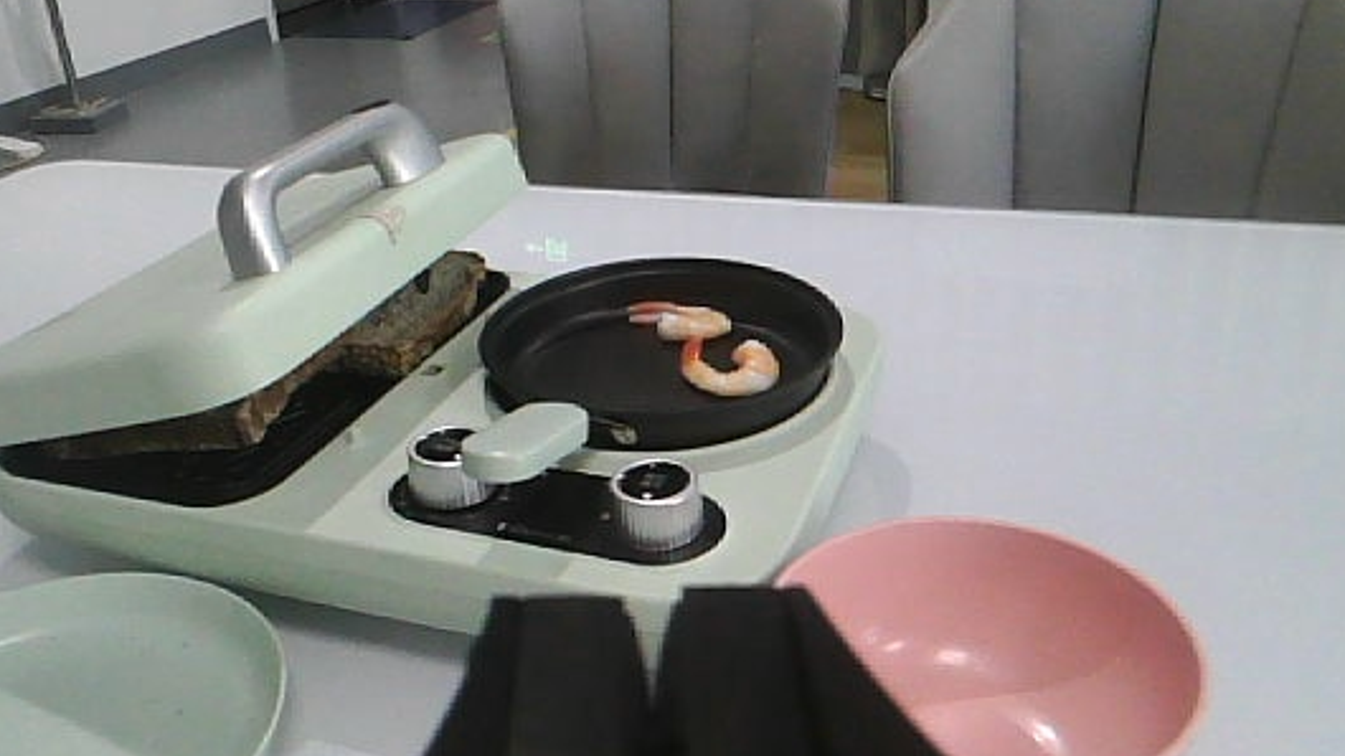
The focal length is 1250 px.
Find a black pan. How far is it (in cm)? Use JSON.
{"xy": [559, 346], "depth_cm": 60.3}
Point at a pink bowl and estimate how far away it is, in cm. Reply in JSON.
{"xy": [1026, 650], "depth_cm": 43.8}
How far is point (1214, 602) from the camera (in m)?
0.493
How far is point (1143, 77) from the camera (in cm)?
126.8
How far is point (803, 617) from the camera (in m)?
0.105
